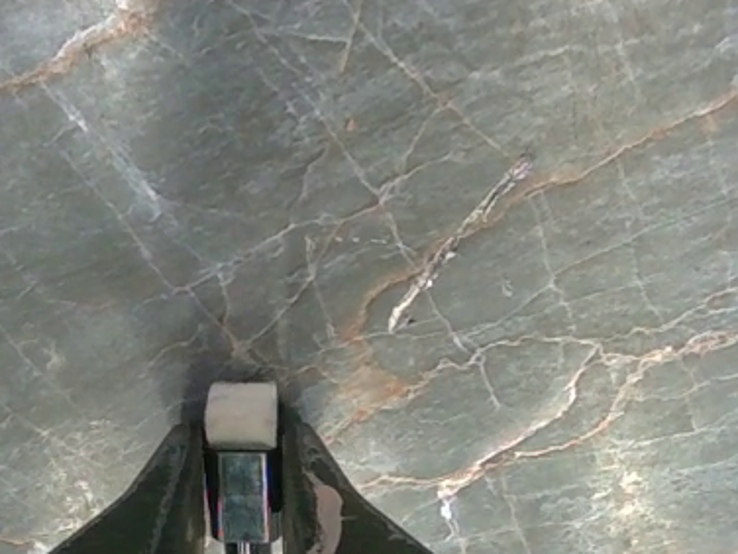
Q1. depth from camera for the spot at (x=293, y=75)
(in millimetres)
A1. 112mm or so.

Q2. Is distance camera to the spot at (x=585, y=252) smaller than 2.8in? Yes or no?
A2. no

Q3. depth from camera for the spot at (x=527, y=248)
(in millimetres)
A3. Somewhere near 129mm.

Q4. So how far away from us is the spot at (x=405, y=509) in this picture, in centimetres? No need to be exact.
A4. It's 16cm away.

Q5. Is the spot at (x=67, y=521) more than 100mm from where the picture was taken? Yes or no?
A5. yes

